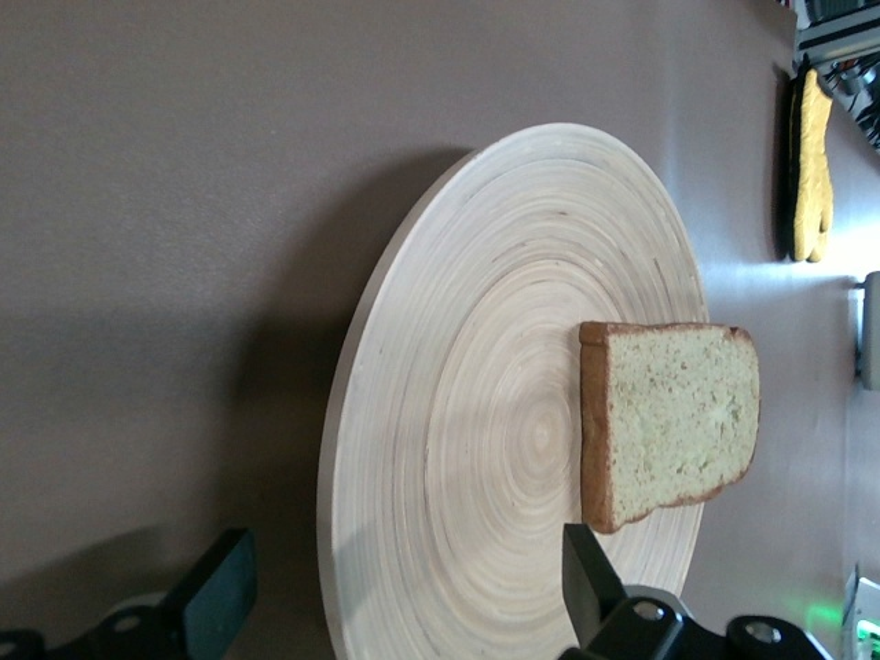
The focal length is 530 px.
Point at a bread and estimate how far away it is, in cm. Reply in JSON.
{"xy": [667, 391], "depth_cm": 31.1}
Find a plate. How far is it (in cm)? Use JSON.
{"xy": [552, 233], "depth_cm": 26.3}
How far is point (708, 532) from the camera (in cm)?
48.4
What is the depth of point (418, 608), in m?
0.203
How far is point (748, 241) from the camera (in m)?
0.553
